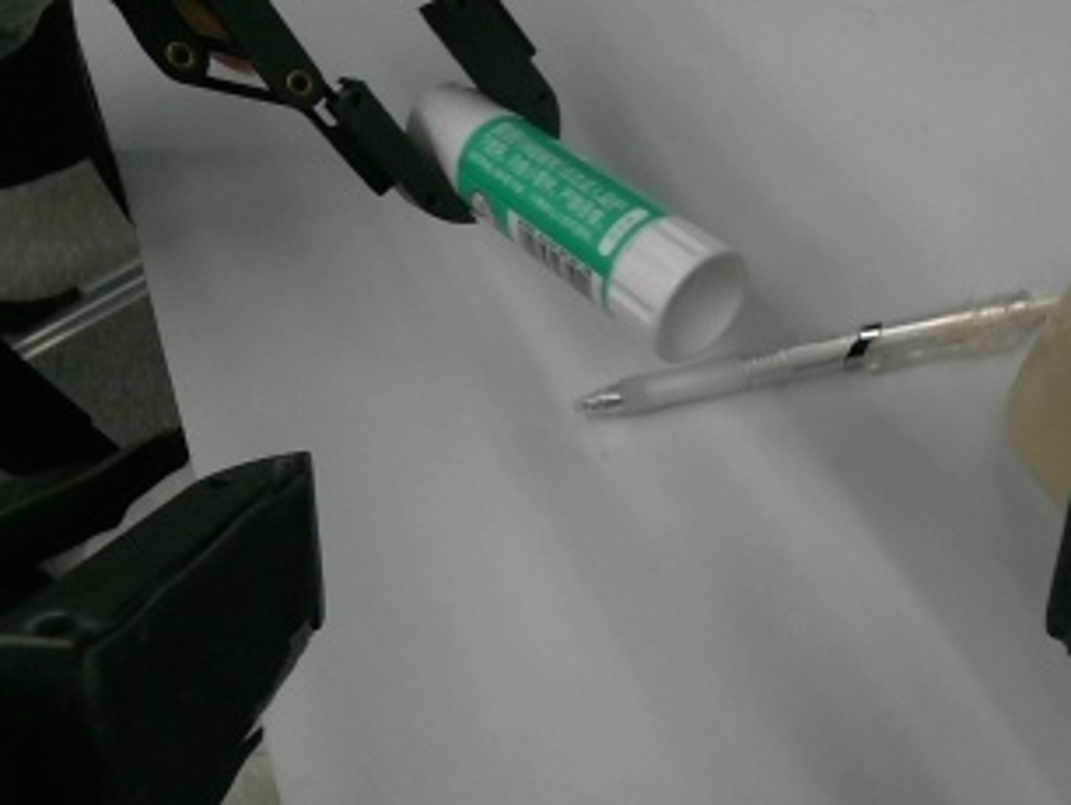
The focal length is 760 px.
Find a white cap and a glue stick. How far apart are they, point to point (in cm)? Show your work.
White cap: pixel (680, 271), depth: about 14.1 cm
Glue stick: pixel (628, 253), depth: about 14.6 cm
Gap in the image plane: about 1.1 cm
Depth gap = 14.6 - 14.1 = 0.5 cm
Total distance = sqrt(gap in the image plane^2 + depth gap^2) = sqrt(1.1^2 + 0.5^2) = 1.2 cm
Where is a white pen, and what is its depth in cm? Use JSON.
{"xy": [985, 327], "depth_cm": 22.5}
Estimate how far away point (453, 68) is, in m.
0.33
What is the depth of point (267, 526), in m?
0.07
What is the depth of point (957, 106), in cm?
26.4
